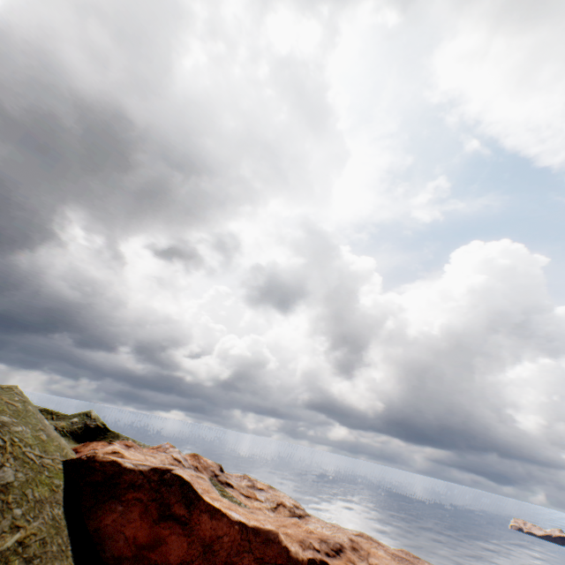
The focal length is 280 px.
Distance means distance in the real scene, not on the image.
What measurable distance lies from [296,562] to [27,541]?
23.1 m

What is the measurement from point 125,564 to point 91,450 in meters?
10.3

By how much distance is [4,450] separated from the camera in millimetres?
21203

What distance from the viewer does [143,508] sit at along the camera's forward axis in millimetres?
24188

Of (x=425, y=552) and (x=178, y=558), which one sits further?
(x=425, y=552)

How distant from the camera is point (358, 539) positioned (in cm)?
3841

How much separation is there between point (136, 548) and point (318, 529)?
27.9 m

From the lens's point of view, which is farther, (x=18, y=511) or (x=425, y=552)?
(x=425, y=552)

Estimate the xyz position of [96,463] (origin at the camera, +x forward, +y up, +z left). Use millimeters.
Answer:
(25391, -16226, 16702)

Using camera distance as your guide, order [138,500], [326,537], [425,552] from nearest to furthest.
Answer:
[138,500] → [326,537] → [425,552]

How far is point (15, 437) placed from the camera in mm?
22812

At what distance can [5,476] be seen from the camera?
20.0 m

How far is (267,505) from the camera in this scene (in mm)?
42469

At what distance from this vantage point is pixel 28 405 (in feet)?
88.5

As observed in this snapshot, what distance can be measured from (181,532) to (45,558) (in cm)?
934

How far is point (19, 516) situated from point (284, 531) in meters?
25.5

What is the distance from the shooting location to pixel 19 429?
935 inches

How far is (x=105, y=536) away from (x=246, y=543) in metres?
11.8

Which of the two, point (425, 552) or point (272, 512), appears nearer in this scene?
point (272, 512)

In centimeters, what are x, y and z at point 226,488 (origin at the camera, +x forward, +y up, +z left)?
(4078, -2976, 809)

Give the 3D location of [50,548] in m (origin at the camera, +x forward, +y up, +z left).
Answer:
(18.97, -17.87, 15.56)

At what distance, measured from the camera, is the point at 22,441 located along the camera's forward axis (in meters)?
23.1

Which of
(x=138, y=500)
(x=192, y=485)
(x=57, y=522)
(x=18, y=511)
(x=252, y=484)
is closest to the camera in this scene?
(x=18, y=511)
